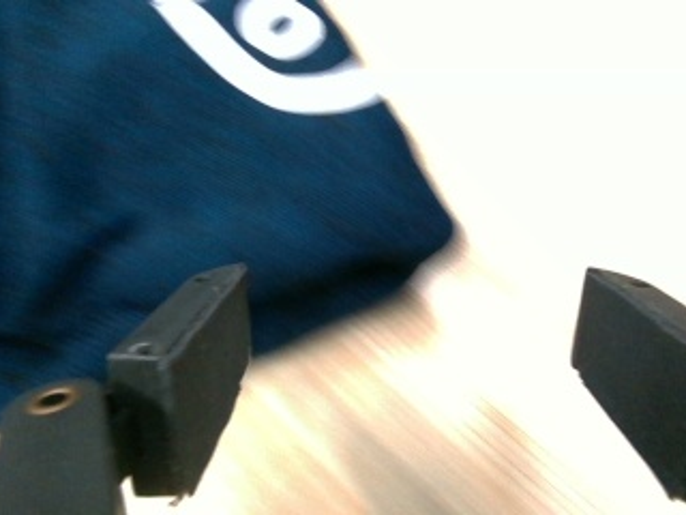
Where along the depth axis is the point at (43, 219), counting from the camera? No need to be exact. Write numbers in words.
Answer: one hundred thirty-eight millimetres
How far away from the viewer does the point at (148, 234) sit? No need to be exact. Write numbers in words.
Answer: one hundred thirty-six millimetres
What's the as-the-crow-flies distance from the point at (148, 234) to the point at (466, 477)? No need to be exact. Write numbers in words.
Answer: one hundred nine millimetres
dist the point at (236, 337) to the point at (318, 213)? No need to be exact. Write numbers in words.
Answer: fifty-nine millimetres
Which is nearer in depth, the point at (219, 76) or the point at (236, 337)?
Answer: the point at (236, 337)
